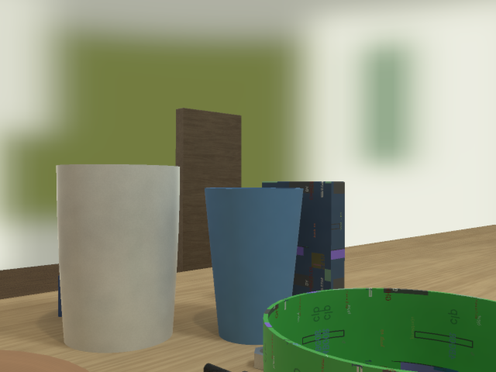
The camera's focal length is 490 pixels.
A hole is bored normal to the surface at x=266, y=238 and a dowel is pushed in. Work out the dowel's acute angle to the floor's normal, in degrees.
Around 84 deg.
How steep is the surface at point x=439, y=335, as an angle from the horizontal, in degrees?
Around 89 deg.
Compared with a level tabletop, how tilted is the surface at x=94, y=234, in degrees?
Around 88 deg.
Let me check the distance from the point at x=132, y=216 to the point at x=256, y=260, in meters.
Around 0.082 m.
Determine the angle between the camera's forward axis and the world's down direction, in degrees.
Around 90 deg.
